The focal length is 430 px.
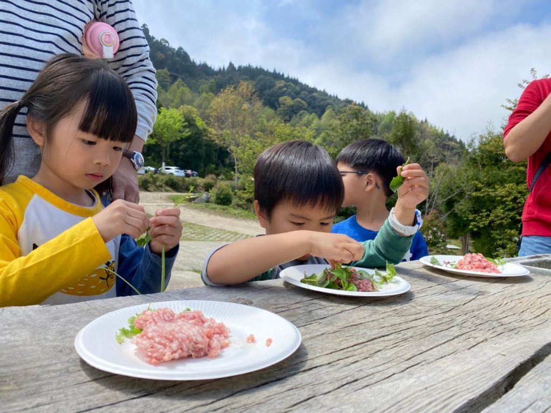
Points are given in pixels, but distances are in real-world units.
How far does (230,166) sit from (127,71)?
46719mm

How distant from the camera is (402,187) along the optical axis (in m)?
2.03

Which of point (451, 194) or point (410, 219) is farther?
point (451, 194)

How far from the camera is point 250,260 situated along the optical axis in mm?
1488

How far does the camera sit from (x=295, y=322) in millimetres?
1139

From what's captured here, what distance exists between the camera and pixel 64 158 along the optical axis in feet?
5.56

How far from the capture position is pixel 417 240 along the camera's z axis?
3252 millimetres

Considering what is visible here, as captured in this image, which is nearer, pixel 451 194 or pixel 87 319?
pixel 87 319

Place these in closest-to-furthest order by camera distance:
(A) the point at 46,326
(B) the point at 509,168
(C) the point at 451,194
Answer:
(A) the point at 46,326 < (B) the point at 509,168 < (C) the point at 451,194

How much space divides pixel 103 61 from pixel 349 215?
13.8m

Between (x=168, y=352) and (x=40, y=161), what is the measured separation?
144cm

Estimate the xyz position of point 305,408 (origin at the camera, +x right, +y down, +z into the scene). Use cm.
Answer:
(5, 33, 68)

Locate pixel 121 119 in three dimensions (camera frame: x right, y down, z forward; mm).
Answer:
(-636, -362, 1763)

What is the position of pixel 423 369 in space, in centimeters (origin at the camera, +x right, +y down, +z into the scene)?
(30, 34, 87)

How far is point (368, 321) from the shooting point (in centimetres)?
119

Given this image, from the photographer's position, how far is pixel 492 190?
11117 mm

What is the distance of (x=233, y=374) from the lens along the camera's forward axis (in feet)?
2.37

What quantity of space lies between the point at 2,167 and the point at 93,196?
1.36ft

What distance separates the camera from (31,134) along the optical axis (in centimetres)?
181

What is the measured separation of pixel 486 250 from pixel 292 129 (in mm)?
16737

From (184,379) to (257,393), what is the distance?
0.42 feet

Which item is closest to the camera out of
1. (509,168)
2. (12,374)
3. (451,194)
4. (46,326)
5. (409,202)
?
(12,374)

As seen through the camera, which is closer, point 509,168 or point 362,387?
point 362,387
